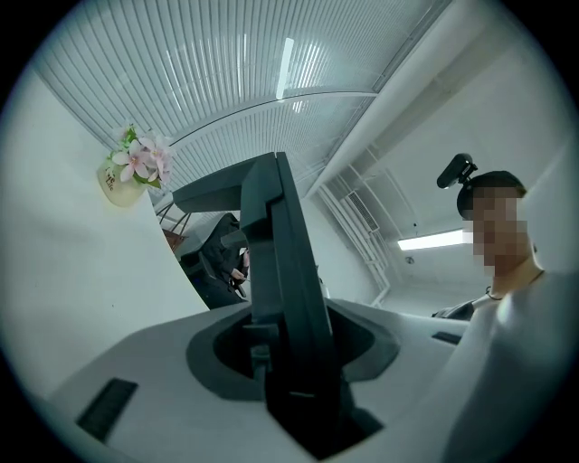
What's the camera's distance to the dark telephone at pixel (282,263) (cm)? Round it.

8 centimetres or so.

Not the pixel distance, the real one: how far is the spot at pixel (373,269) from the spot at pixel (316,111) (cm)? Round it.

That's roughly 296 centimetres.

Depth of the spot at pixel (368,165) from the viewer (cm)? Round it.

Maybe 209 centimetres.

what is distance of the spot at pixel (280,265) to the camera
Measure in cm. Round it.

I'd estimate 8 centimetres.

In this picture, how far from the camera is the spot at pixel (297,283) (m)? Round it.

It's about 0.08 metres away.

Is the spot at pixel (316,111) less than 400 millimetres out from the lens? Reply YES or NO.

NO

